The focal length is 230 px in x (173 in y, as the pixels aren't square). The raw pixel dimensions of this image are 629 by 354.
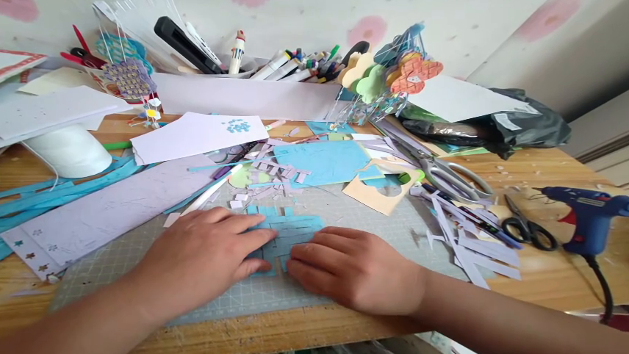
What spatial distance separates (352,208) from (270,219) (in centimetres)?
11.4

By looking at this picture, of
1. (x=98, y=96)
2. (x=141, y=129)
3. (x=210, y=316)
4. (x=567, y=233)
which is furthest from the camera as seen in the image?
(x=567, y=233)

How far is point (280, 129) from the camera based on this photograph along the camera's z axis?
16.53 inches

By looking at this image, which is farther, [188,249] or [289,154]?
[289,154]

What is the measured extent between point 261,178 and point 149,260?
187mm

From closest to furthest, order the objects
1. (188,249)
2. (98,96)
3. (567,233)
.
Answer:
(188,249) → (98,96) → (567,233)

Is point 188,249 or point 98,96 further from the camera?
point 98,96

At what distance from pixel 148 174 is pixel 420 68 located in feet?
1.377

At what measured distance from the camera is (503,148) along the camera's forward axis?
1.496ft

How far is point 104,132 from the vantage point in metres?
0.334

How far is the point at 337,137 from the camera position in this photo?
1.439ft

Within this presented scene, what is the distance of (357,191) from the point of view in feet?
1.131

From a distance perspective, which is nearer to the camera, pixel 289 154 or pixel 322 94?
pixel 289 154

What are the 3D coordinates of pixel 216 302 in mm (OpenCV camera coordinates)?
(-92, 155, 205)

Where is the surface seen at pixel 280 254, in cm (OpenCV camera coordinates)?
(-3.9, 11.3, 25.2)

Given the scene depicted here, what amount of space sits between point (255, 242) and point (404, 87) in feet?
1.184

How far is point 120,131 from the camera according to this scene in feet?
1.127

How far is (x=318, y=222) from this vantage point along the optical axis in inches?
11.38

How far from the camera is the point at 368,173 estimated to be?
374 mm

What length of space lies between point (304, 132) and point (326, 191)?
177mm

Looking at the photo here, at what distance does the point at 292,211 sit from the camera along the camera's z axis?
0.972ft

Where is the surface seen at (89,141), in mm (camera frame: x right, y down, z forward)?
(-272, -57, 237)

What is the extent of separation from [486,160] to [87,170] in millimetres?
665
